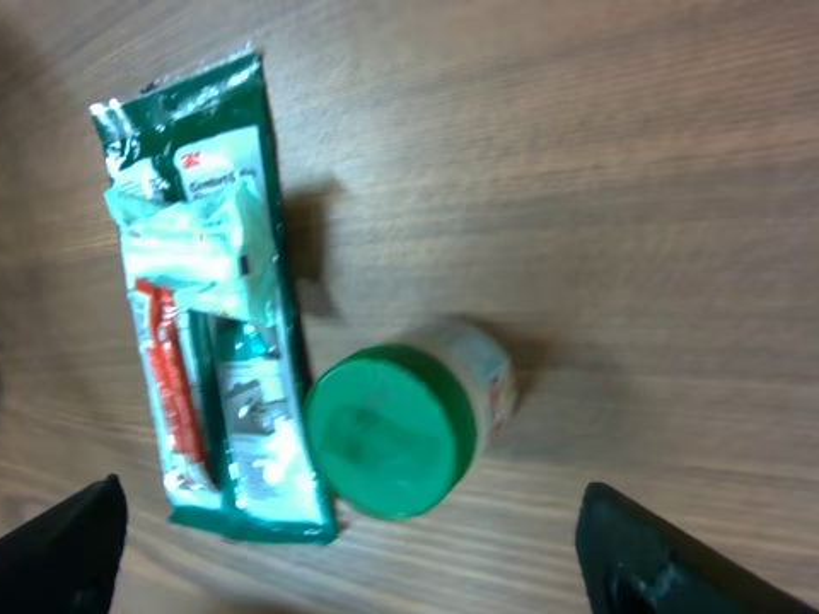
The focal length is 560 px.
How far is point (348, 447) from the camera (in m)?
0.217
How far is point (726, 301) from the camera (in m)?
0.214
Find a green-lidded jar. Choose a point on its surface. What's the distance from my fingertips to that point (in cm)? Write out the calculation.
Where the fingertips would meet: at (350, 508), depth ≈ 9.5 cm
Green-lidded jar: at (408, 408), depth ≈ 20.0 cm
Ahead = object depth - fingertip depth = 20.0 - 9.5 = 10.5 cm
Right of the fingertips ≈ 2.1 cm
Down from the fingertips ≈ 0.2 cm
Straight-line distance = sqrt(ahead^2 + right^2 + down^2) = sqrt(10.5^2 + 2.1^2 + 0.2^2) = 10.7 cm
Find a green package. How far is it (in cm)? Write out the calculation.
Pixel: (188, 135)
Edge pixels: (175, 81), (250, 539)
Size in the image = sqrt((250 - 175)^2 + (539 - 81)^2) = 464 px
True size ≈ 29.7 cm
Distance from the camera = focal length * true size / size in the image = 560 * 29.7 / 464 = 35.8 cm
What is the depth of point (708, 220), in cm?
21.2
